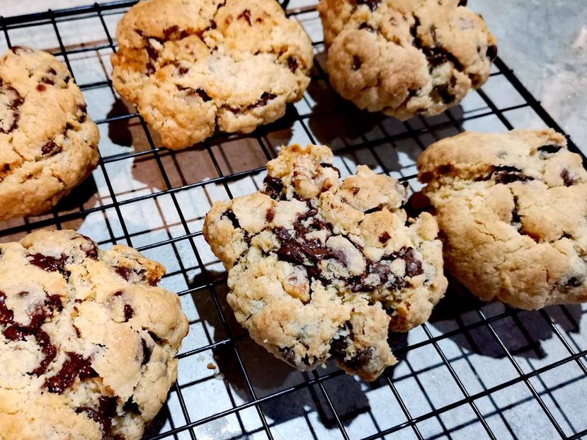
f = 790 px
Which one's further back, the melted chocolate chunk at pixel 69,373 or the spot at pixel 403,62? -> spot at pixel 403,62
Estimate the distance from the camera to the chocolate chip cookie at pixel 41,352. In centimeters, please. Digits only. -> 24.9
Depth estimate for the spot at pixel 314,205, please. In centimeters, please. Digits only. -> 28.7
Length of the straight line joining the melted chocolate chunk at pixel 69,373 and the chocolate chip cookie at pixel 41,352 in centimeters? Digits only. -> 1.2
I'm wondering how far the spot at pixel 511,256 is from the spot at pixel 124,342. In centimeters, please. Digits only. -> 14.2
How far away does the spot at pixel 511,256 sit from the point where this was shot in centimeters? Digits only. -> 28.8
How much is the distance from the spot at pixel 314,205 to the spot at pixel 403,62 in centimeters? Digits only. -> 8.1
